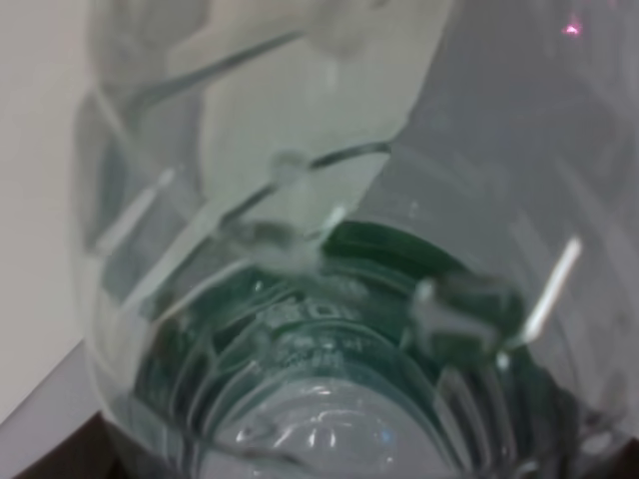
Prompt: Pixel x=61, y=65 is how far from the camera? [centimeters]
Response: The camera is separated from pixel x=61, y=65 by 19.9 centimeters.

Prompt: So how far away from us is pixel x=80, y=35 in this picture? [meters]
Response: Looking through the camera, pixel x=80, y=35 is about 0.196 meters away.

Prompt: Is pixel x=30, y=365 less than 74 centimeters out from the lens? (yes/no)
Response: Yes.

